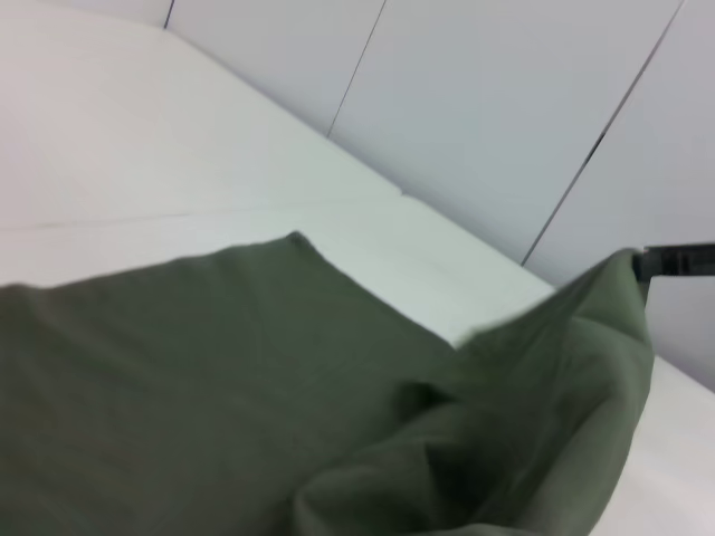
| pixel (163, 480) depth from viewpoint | 34.7 centimetres |
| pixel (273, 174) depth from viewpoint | 85.3 centimetres |
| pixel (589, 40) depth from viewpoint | 91.0 centimetres |
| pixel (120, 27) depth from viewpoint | 112.4 centimetres |
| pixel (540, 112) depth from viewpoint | 95.4 centimetres |
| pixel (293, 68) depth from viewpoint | 114.4 centimetres |
